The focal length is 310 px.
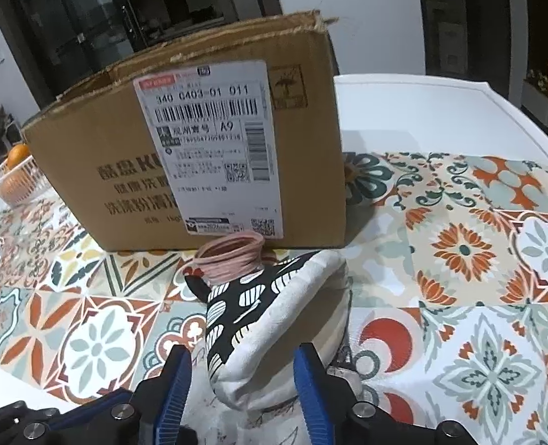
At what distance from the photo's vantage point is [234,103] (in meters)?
0.15

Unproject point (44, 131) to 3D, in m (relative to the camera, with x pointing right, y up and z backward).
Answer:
(-0.161, 0.074, -0.172)

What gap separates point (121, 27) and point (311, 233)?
1.72m

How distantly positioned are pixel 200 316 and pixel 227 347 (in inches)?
3.52

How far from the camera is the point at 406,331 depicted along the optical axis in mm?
167

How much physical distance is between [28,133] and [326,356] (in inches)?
10.12

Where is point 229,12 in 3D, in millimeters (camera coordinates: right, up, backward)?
(-192, 1102, -1322)

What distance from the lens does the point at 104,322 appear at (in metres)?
0.21

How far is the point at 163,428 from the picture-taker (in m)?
0.07

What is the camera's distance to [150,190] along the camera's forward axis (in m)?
0.21

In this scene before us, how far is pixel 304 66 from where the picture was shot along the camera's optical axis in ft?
0.45

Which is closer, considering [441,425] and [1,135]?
[441,425]

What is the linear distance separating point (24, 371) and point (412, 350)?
30.7cm

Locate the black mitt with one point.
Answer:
(237,306)

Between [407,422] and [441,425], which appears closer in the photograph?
[441,425]

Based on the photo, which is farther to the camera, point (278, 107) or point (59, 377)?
point (59, 377)

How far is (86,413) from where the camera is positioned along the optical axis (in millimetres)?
96

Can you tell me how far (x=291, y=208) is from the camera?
0.20 meters
